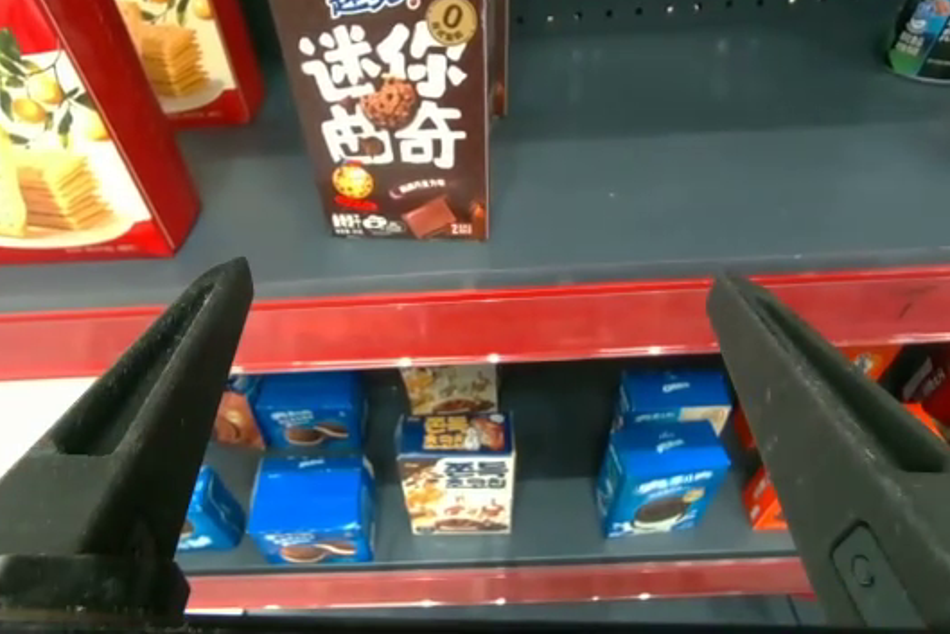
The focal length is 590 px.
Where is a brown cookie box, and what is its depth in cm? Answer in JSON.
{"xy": [388, 112], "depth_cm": 25.9}
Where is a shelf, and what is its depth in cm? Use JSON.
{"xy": [668, 167], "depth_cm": 34.8}
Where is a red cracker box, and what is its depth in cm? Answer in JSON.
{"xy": [4, 140], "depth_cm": 26.8}
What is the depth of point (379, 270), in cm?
29.7
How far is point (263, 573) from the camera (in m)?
0.575
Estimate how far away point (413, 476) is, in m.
0.518
